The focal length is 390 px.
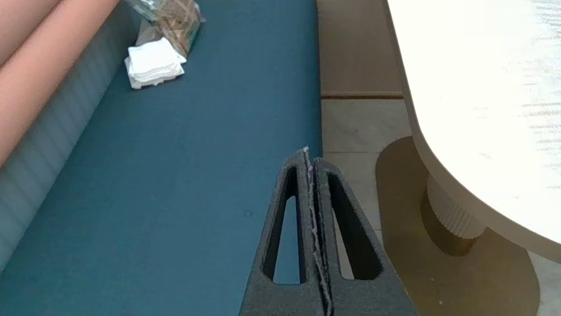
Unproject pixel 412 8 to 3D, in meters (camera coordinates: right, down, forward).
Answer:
(0.180, -0.204, 0.549)

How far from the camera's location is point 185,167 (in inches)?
31.25

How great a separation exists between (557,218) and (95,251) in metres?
0.65

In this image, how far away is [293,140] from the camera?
841 millimetres

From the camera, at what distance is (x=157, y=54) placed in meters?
1.04

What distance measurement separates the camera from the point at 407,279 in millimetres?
1066

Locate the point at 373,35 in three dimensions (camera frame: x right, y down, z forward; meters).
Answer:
(0.354, -0.467, 1.537)

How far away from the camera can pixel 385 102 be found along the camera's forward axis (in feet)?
5.51

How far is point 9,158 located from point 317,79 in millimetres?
709

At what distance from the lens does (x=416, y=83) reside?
427 millimetres

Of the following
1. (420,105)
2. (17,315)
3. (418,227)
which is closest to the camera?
(420,105)

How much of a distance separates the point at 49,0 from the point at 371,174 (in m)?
1.06

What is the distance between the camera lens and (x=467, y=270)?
1.08 meters

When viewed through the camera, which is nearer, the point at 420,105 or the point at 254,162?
the point at 420,105

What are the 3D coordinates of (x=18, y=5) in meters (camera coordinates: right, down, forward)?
(-0.437, -0.253, 0.654)

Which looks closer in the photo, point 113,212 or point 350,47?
point 113,212

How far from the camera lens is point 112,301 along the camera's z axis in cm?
59.1

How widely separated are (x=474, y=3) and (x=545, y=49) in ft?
0.43

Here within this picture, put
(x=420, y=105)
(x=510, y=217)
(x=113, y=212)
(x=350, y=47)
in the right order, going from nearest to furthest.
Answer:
(x=510, y=217), (x=420, y=105), (x=113, y=212), (x=350, y=47)

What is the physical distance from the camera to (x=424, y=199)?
4.058ft

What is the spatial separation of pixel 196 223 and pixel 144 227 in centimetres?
9.6

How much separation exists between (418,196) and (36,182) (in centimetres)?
105.8
